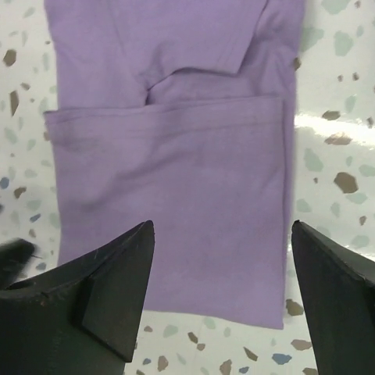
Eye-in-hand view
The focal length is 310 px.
**Forward gap along the tool axis between gripper tips and the shirt located at (180,140)?
1) 64 mm 2) 94 mm 3) 140 mm 4) 208 mm**
3) 140 mm

**distance left right from fingers to the shirt located at (180,140)?
1) left by 41 mm 2) right by 41 mm**
1) left by 41 mm

